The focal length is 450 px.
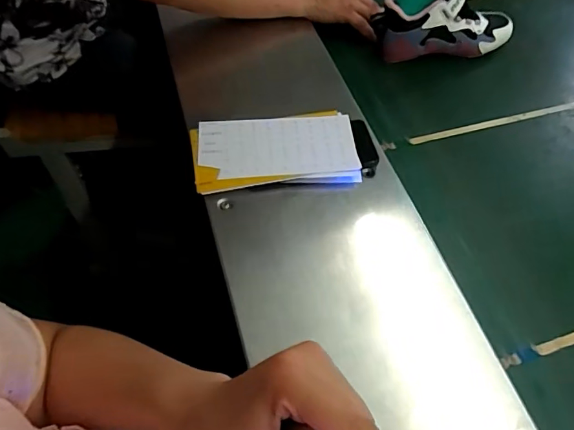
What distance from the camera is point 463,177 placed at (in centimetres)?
59.9

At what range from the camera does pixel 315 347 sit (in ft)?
0.746

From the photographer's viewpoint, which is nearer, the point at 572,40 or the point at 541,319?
the point at 541,319

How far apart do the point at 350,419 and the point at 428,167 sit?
48.2cm

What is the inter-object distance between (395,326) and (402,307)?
2.2cm

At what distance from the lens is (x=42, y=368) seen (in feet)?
1.152

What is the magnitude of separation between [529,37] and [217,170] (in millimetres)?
605

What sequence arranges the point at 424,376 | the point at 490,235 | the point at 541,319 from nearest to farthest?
1. the point at 424,376
2. the point at 541,319
3. the point at 490,235

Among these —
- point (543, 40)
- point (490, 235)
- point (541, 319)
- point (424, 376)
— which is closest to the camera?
point (424, 376)

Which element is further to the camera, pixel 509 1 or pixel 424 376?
pixel 509 1

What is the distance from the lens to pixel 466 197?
580 mm

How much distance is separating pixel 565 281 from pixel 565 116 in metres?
0.291

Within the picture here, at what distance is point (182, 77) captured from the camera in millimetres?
768

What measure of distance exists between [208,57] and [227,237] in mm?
381

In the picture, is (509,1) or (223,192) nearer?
(223,192)

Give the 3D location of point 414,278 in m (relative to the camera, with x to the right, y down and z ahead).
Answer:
(0.138, 0.069, 0.476)

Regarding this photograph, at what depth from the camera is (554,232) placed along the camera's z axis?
1.779 ft

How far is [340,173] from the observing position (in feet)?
1.776

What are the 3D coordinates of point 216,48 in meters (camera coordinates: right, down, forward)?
(-0.115, -0.276, 0.751)

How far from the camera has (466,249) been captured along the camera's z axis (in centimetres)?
53.5

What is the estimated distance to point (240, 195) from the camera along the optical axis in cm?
54.1

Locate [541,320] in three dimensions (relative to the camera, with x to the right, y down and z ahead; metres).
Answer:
(0.281, 0.116, 0.479)

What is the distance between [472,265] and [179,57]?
0.570 metres
